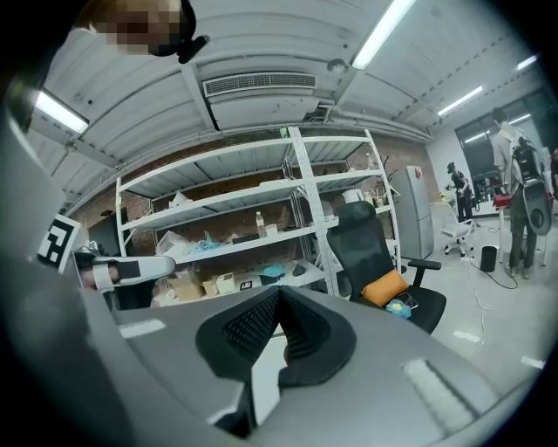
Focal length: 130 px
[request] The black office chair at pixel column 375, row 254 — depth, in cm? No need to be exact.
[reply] 79 centimeters, roughly.
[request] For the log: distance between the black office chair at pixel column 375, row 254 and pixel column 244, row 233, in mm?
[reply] approx 1376 millimeters
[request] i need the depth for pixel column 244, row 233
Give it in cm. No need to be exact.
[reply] It's about 159 centimeters away.
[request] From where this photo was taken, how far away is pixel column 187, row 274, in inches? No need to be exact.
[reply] That's 36 inches.
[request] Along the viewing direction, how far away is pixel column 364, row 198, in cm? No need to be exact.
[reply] It's 126 centimeters away.
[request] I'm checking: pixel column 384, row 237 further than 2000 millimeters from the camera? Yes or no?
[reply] No
